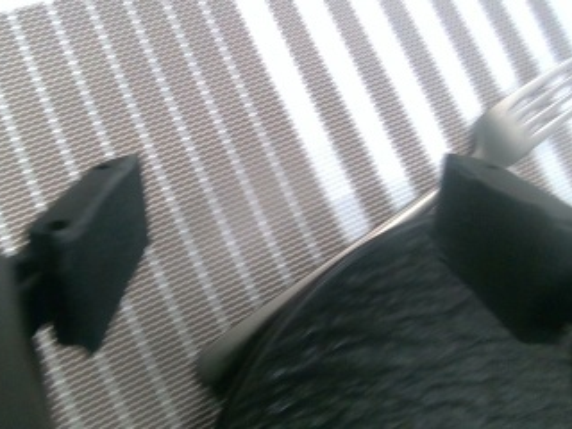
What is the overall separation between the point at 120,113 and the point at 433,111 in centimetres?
11.8

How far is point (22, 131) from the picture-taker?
122mm

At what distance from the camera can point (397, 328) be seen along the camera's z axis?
122 millimetres

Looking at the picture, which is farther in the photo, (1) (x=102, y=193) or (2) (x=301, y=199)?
(2) (x=301, y=199)

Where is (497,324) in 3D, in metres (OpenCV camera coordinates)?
(0.071, 0.037, 0.133)

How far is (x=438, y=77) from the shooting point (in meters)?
0.159

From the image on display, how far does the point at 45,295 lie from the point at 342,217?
9.7cm

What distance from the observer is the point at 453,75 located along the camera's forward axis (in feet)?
0.525

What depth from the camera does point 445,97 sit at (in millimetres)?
158

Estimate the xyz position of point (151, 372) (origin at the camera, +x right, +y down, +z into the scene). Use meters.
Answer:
(-0.042, 0.050, 0.119)

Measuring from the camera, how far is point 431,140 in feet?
0.504

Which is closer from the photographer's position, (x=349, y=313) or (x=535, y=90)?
(x=349, y=313)

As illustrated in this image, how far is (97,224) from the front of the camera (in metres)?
0.076

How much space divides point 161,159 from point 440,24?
126mm

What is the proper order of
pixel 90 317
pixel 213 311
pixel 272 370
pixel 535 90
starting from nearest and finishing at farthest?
1. pixel 90 317
2. pixel 272 370
3. pixel 213 311
4. pixel 535 90

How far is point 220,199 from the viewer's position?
5.23 inches

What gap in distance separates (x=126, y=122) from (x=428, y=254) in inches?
4.27

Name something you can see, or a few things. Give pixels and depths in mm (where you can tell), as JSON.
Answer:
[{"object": "slim metal fork", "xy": [433, 195]}, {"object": "woven placemat", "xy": [183, 115], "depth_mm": 135}]
